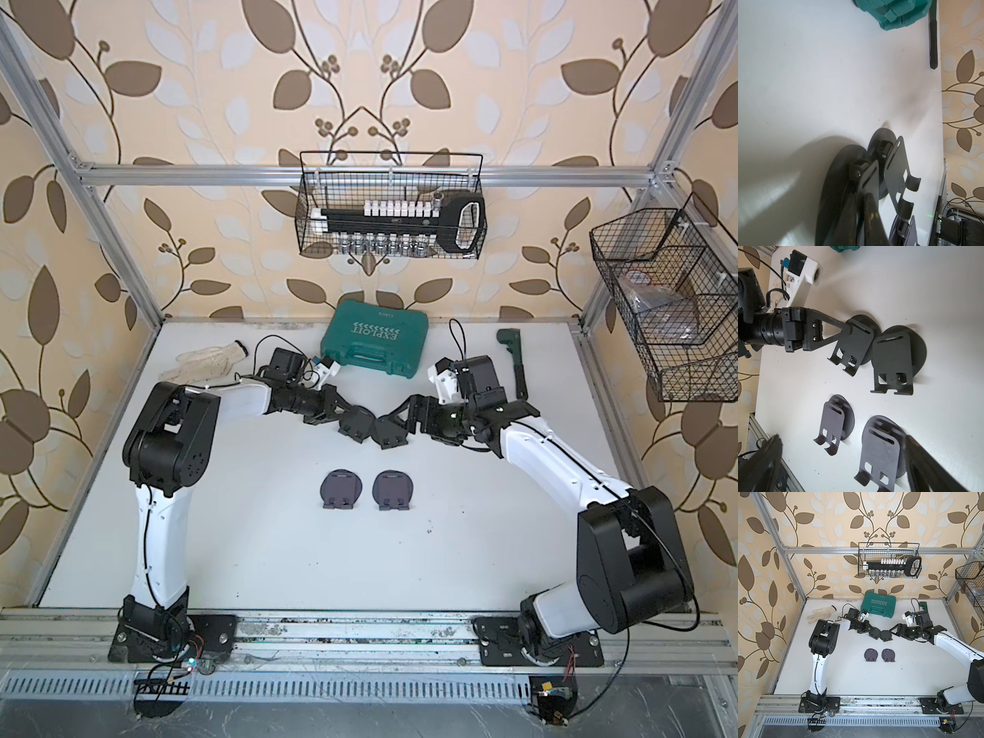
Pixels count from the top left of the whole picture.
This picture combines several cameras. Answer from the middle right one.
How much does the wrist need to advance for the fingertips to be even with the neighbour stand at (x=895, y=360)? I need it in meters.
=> 0.124 meters along the approach axis.
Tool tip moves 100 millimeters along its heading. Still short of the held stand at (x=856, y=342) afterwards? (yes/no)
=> Yes.
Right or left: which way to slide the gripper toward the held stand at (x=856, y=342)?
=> Right, as far as I can tell.
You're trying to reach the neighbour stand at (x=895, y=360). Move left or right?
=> The answer is right.
